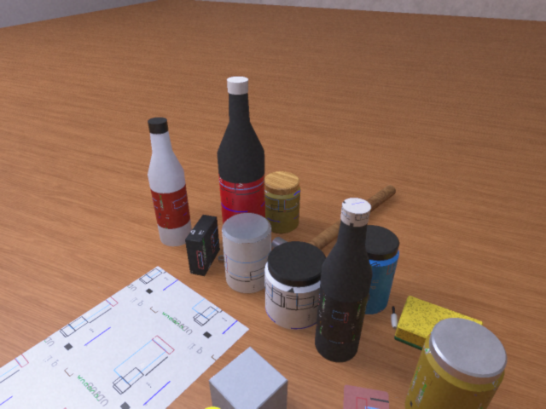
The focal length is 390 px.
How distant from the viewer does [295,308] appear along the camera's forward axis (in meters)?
0.54

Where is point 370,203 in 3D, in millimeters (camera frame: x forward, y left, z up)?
(800, -198, 3)

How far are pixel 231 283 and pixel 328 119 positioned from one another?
776 millimetres

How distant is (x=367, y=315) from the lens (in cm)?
58.9

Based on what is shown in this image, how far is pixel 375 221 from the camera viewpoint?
2.591ft

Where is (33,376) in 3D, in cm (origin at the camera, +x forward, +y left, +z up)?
(50.4, 30.6, -22.0)

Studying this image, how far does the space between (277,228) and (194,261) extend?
0.17 metres

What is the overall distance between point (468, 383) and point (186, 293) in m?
0.41

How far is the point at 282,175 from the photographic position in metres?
0.73

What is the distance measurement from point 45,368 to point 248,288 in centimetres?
28.9

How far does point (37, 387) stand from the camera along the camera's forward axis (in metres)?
0.49

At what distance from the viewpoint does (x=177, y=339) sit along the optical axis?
21.71 inches

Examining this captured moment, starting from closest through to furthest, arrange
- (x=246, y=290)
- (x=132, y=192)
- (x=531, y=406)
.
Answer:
(x=531, y=406), (x=246, y=290), (x=132, y=192)

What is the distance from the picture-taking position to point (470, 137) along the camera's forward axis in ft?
3.72

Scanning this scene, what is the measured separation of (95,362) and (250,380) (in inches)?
8.94

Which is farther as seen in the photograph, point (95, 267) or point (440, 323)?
point (95, 267)

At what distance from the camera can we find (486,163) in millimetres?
1002

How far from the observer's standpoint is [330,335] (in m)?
0.50

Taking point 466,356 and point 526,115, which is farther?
point 526,115

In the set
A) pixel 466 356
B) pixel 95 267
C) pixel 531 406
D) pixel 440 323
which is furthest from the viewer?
pixel 95 267

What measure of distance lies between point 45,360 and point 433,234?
2.195 ft

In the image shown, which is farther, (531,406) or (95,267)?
(95,267)

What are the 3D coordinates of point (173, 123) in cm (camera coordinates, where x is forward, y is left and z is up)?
(120.9, 30.5, 24.8)
